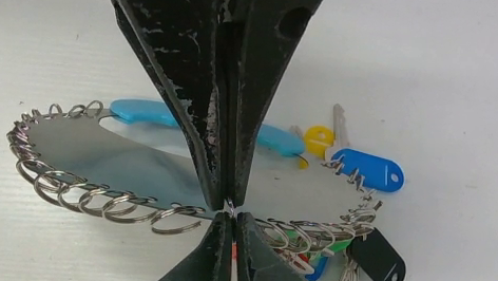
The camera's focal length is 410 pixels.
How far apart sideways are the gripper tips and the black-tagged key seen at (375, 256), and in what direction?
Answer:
Right 0.080 m.
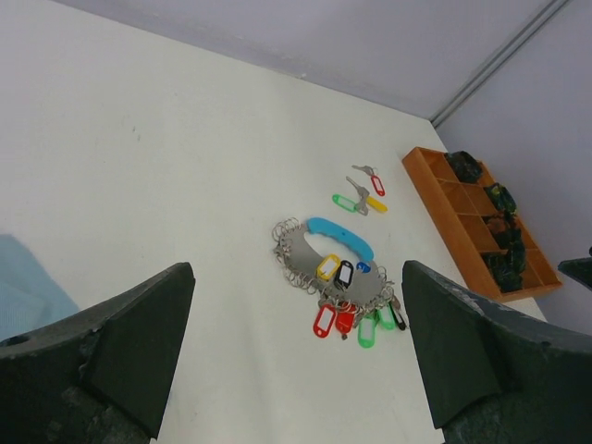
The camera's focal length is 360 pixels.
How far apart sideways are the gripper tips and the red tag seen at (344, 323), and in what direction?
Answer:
Right 0.059 m.
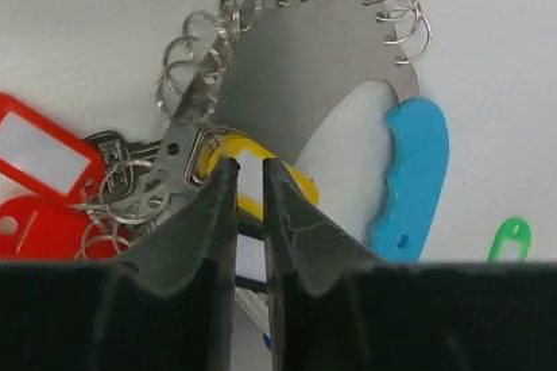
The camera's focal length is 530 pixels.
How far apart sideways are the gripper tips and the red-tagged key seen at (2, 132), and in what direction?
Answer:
Left 0.078 m.
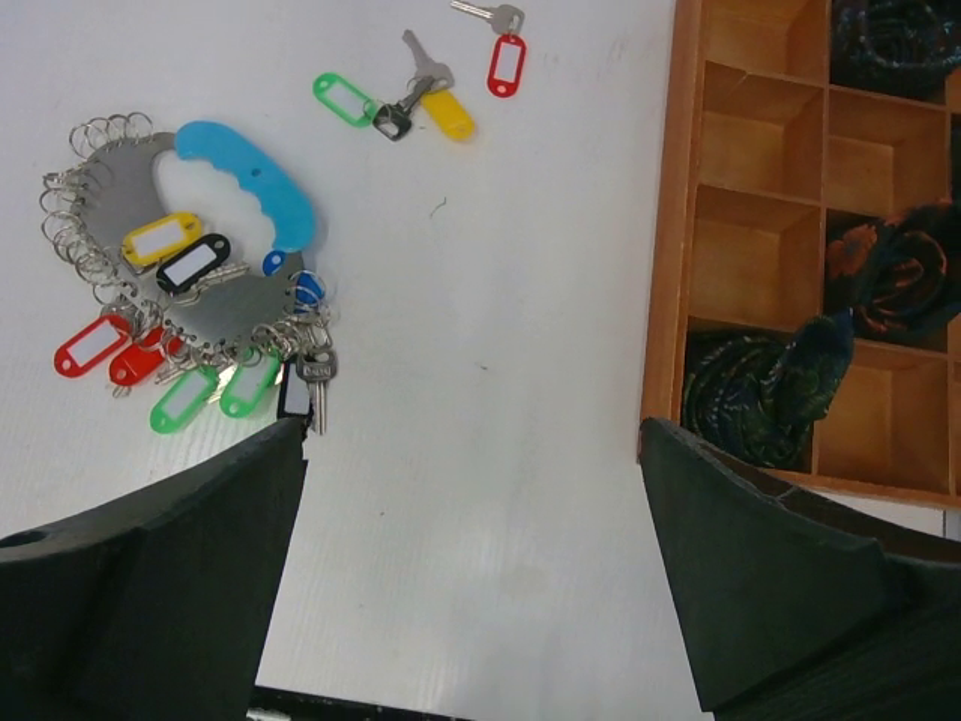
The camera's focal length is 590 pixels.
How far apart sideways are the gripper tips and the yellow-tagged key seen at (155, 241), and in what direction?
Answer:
Left 0.196 m.
